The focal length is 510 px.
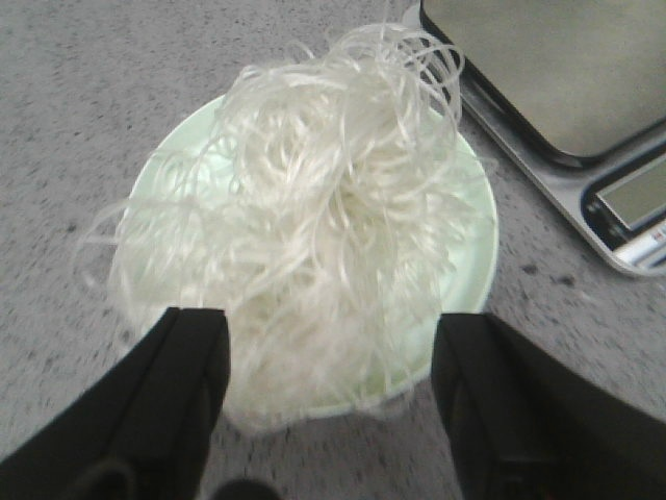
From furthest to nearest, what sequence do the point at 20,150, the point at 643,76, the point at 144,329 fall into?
1. the point at 20,150
2. the point at 643,76
3. the point at 144,329

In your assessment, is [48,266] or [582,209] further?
[48,266]

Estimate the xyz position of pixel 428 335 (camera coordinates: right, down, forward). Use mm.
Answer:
(41, 48, 223)

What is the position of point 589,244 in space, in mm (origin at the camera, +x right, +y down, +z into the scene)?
(130, 9, 261)

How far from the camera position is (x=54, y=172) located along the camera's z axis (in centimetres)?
30.0

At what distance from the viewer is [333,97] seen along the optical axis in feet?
0.718

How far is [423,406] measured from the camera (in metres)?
0.227

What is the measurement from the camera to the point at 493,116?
0.904ft

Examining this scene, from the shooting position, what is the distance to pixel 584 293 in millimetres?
249

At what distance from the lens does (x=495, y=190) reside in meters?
0.279

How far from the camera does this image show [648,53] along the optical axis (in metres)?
0.275

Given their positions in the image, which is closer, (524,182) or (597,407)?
(597,407)

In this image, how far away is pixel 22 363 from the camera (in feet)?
0.808

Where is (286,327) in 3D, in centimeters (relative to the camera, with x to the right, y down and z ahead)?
(-1.8, 3.8, 19.3)

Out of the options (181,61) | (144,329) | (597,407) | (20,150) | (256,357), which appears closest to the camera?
(597,407)

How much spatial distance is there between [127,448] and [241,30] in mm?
328

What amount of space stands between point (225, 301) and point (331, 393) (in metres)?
0.055

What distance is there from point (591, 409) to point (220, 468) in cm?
18.6

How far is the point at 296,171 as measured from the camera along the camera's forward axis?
0.205 meters

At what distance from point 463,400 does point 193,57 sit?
12.29 inches

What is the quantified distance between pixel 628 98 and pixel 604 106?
1.4 cm

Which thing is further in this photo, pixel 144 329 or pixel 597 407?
pixel 144 329

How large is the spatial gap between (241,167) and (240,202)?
1.7cm
